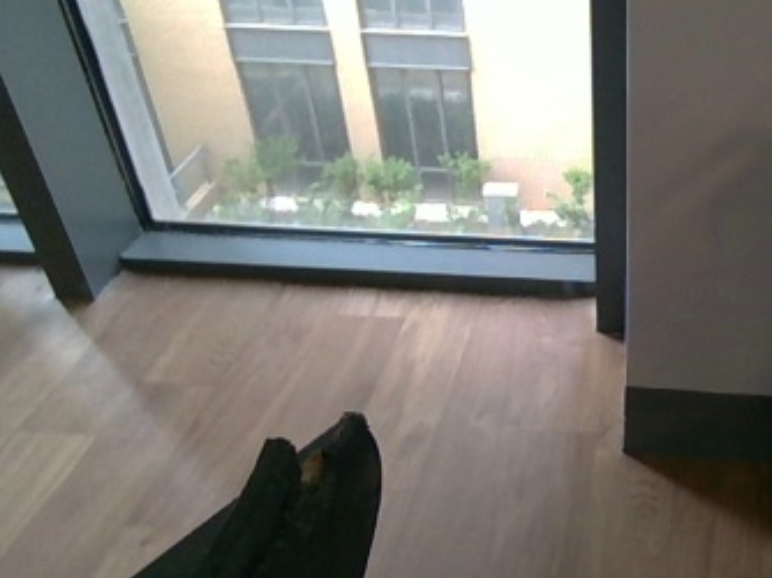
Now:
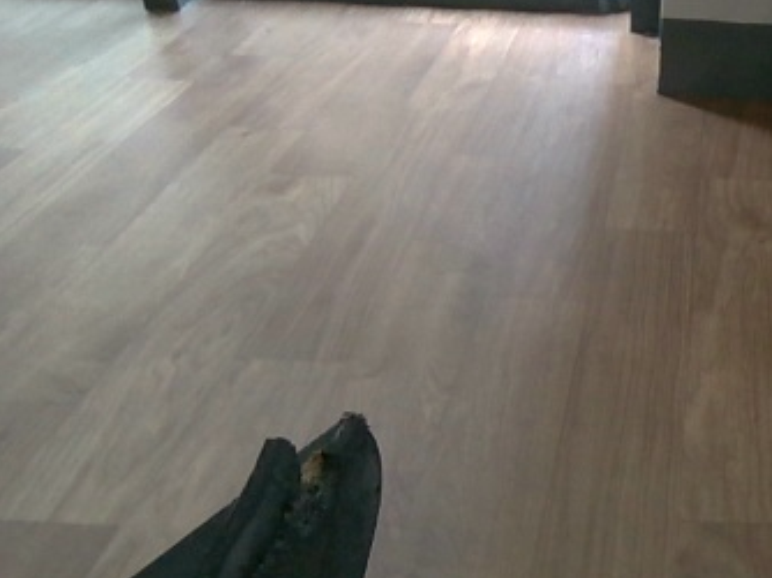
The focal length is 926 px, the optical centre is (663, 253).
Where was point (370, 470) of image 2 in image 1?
on the gripper
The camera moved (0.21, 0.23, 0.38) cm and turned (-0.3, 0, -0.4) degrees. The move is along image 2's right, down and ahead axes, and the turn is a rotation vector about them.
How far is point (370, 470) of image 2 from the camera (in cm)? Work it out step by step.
In image 1: it moves with the camera, so can't triangulate
Depth ~ 9.7 cm
